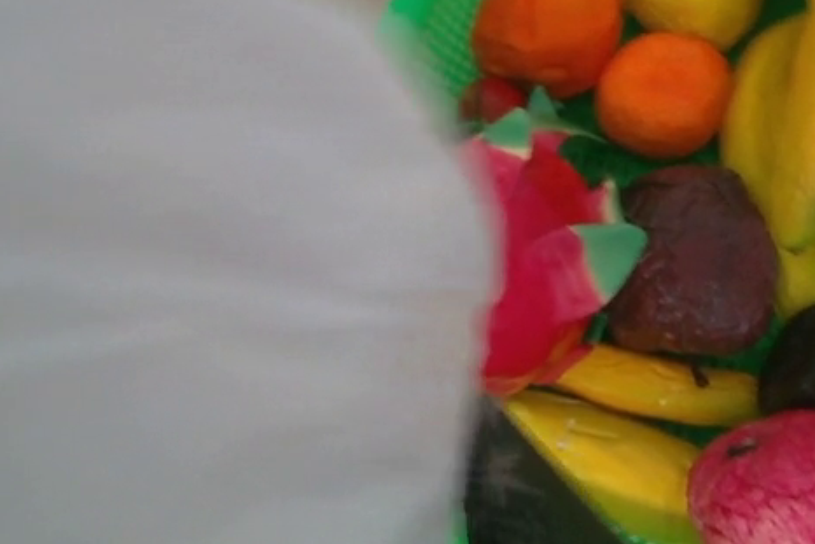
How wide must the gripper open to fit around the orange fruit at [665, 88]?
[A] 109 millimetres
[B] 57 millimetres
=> [B]
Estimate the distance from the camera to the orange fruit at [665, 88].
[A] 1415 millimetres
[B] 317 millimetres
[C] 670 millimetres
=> [B]
